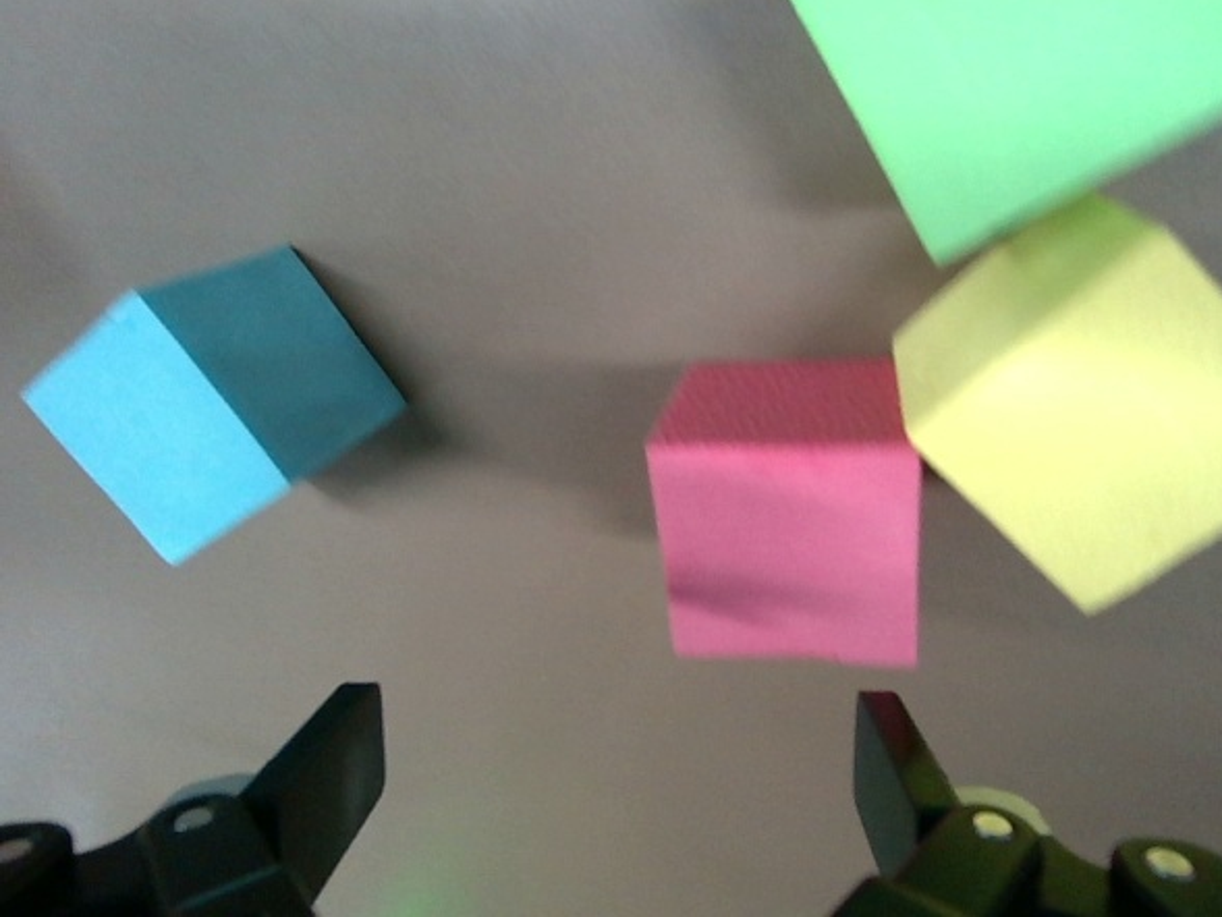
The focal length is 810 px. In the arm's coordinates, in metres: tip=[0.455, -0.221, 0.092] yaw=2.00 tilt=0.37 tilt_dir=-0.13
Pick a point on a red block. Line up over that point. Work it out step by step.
Red block: at (787, 509)
Going straight down, the gripper lands at: (661, 614)
Error right in the image ≈ 0.030 m
Error up in the image ≈ 0.034 m
Image right, in the arm's axes = (cos(yaw), sin(yaw)) = (cos(2.00), sin(2.00)) = (-0.416, 0.909)
Image up, in the arm's axes = (-sin(yaw), cos(yaw)) = (-0.909, -0.416)
Move = error right × image right + error up × image up = 0.030 × (-0.416, 0.909) + 0.034 × (-0.909, -0.416) = (-0.043, 0.013) m
New position = tip + move = (0.455, -0.221) + (-0.043, 0.013) = (0.412, -0.208) m
Length of the move = √((-0.043)² + 0.013²) = 0.045 m
Lined up before the move (within 0.02 m)? 0.045 ≥ 0.02, so no
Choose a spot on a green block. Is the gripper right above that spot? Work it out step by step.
Green block: at (1023, 67)
Going straight down, the gripper lands at: (661, 614)
Error right in the image ≈ 0.066 m
Error up in the image ≈ 0.124 m
Image right, in the arm's axes = (cos(yaw), sin(yaw)) = (cos(2.00), sin(2.00)) = (-0.416, 0.909)
Image up, in the arm's axes = (-sin(yaw), cos(yaw)) = (-0.909, -0.416)
Move = error right × image right + error up × image up = 0.066 × (-0.416, 0.909) + 0.124 × (-0.909, -0.416) = (-0.140, 0.008) m
New position = tip + move = (0.455, -0.221) + (-0.140, 0.008) = (0.315, -0.213) m
Length of the move = √((-0.140)² + 0.008²) = 0.140 m
Lined up (within 0.02 m)? 0.140 ≥ 0.02, so no
